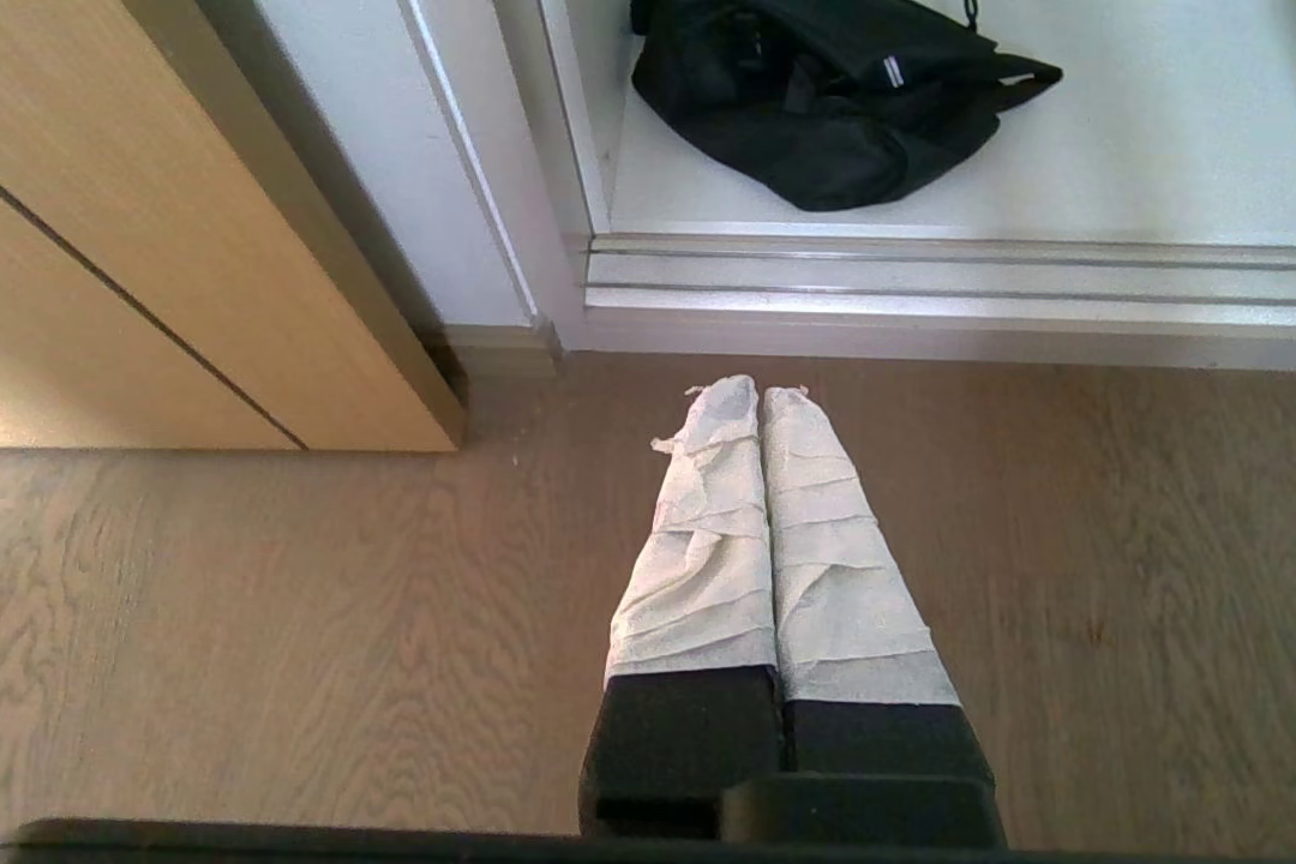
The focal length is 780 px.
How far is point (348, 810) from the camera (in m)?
0.67
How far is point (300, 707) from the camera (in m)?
0.71
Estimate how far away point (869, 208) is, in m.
0.80
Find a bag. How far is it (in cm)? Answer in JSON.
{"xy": [829, 96], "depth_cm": 74.2}
